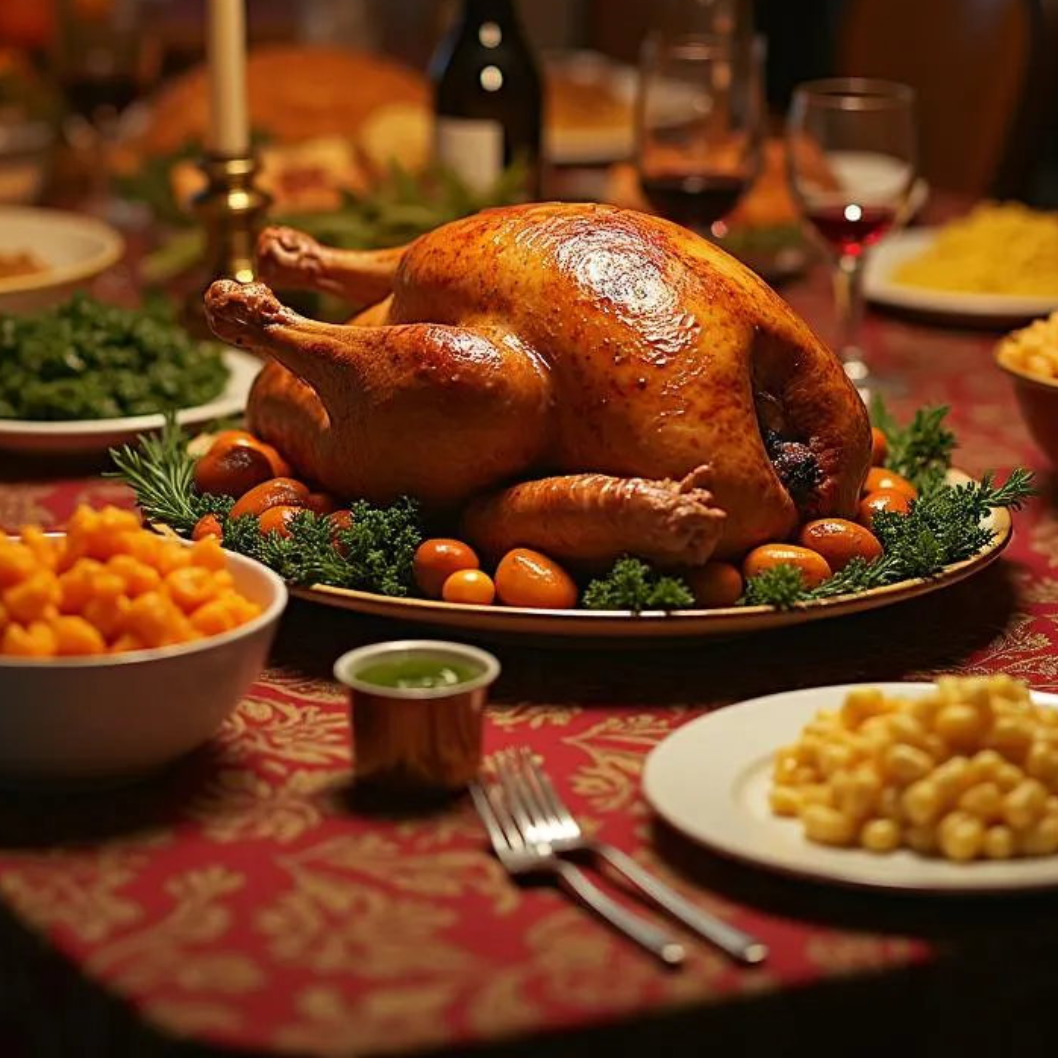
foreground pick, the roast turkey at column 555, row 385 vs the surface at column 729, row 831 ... the surface at column 729, row 831
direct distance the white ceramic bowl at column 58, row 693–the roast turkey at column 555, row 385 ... 35 centimeters
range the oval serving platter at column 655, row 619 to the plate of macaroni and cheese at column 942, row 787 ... 25 centimeters
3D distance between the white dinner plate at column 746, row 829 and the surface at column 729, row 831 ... 1 centimeter
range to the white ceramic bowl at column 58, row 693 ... 164 centimeters
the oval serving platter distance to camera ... 181 centimeters
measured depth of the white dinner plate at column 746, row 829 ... 162 centimeters
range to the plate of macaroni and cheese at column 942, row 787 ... 159 centimeters
